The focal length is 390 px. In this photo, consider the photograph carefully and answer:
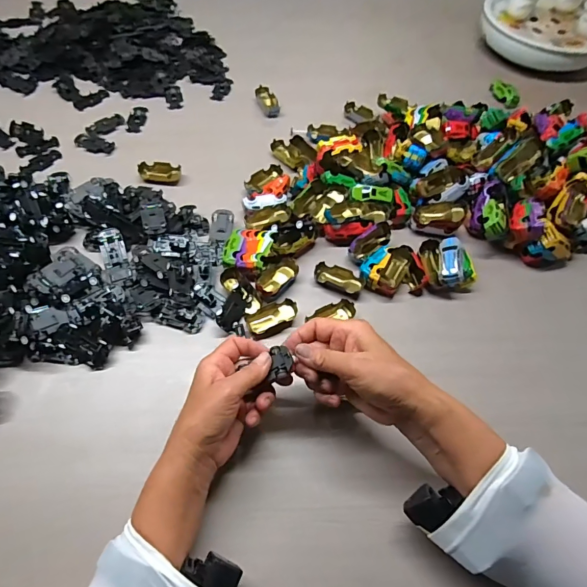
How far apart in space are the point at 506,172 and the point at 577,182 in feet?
0.289

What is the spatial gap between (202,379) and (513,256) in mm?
466

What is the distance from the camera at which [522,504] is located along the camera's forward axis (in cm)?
29.6

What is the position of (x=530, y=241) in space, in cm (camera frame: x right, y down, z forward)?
(30.8, -6.2, 55.4)

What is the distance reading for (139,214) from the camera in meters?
0.527

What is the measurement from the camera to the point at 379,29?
97.4 cm

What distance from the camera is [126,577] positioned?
0.256 m

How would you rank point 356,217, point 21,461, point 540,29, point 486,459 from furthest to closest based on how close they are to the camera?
point 540,29 > point 356,217 > point 21,461 > point 486,459

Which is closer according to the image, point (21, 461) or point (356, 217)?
point (21, 461)

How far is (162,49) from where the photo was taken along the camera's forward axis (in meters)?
0.777

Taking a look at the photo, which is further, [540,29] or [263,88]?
[540,29]

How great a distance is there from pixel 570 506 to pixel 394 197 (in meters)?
0.418

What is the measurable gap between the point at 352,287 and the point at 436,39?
715 mm

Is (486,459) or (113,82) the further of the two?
(113,82)

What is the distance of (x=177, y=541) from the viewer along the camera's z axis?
28.2 centimetres

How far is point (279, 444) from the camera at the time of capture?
1.276ft

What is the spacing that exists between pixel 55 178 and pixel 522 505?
69.1 cm

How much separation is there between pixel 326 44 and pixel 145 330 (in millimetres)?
769

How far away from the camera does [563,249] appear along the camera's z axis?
1.804 feet

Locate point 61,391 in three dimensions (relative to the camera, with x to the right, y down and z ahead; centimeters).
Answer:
(-25.9, 11.0, 39.8)

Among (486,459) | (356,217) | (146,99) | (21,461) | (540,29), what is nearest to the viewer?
(486,459)

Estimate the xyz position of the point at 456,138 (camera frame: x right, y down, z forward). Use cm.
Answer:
(23.9, -22.4, 63.7)

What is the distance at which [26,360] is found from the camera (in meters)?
0.415
